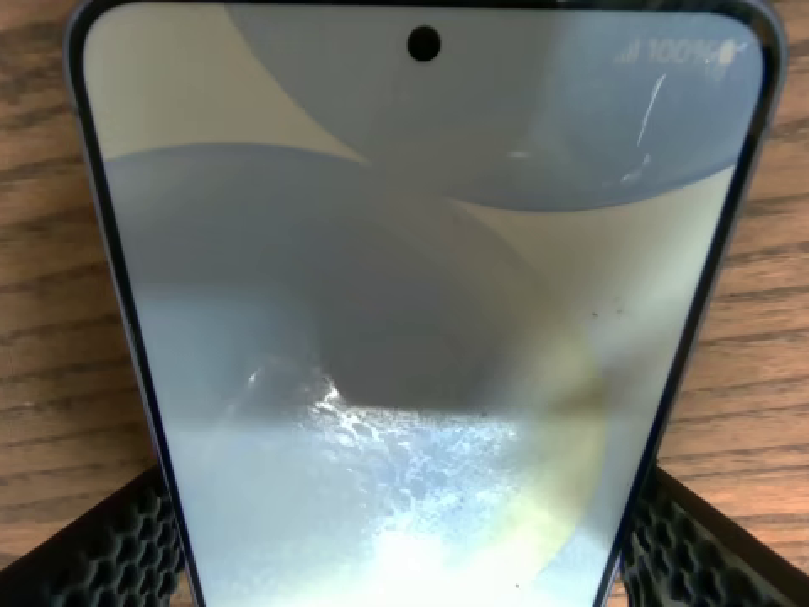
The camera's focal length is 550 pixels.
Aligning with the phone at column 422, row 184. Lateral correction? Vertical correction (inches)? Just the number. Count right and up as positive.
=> (0.2, 2.3)
